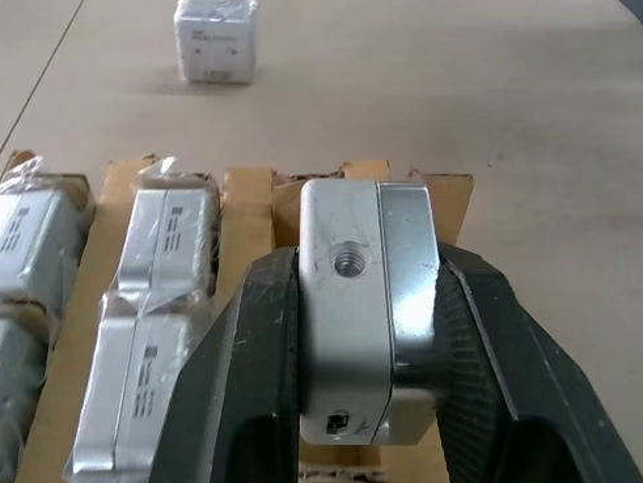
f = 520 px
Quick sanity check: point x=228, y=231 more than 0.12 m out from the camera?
yep
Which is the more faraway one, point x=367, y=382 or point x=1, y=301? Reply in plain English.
point x=1, y=301
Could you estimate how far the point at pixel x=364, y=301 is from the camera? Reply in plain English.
Roughly 0.076 m from the viewpoint.
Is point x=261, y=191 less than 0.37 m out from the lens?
yep
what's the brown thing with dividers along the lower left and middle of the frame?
a cardboard box
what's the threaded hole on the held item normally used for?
taking a screw or bolt
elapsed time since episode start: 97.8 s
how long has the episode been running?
97.8 s
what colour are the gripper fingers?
black
